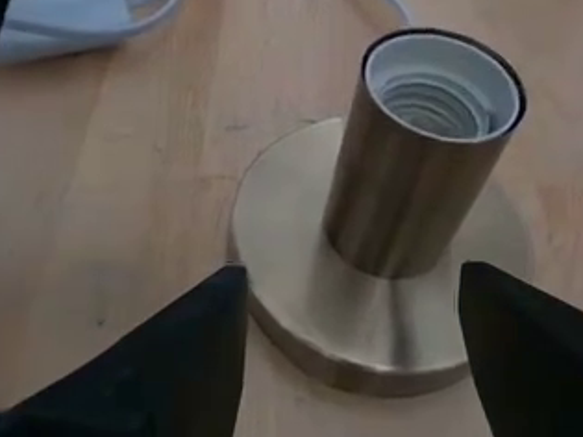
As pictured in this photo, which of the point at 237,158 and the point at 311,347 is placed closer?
the point at 311,347

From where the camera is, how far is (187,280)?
19.2 centimetres

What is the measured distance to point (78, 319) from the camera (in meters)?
0.181

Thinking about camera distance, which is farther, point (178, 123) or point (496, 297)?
point (178, 123)

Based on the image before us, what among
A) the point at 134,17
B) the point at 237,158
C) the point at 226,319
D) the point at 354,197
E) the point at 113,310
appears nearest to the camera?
the point at 226,319

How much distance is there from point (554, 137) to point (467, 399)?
0.125 meters

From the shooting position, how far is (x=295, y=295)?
0.175 meters

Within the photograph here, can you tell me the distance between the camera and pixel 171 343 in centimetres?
7.4

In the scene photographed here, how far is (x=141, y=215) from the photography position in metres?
0.204

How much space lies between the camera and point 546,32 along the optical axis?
29.1 cm

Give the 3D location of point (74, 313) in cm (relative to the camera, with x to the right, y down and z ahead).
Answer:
(-6.5, 2.8, 18.1)

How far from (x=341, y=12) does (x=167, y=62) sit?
0.089 metres

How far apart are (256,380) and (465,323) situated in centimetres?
8.9

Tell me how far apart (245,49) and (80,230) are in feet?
0.363

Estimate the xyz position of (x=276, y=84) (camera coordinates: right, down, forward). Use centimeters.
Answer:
(-0.6, -5.6, 24.8)

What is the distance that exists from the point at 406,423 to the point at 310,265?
52mm

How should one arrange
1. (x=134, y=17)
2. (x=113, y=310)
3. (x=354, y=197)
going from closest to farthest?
(x=354, y=197)
(x=113, y=310)
(x=134, y=17)

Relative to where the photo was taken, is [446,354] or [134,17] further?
[134,17]

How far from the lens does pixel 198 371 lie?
0.250 ft

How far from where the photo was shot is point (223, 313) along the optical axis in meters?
0.086

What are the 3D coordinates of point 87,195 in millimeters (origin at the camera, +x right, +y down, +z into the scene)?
(-70, -8, 207)

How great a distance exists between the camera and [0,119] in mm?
221

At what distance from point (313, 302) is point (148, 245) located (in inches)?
2.36
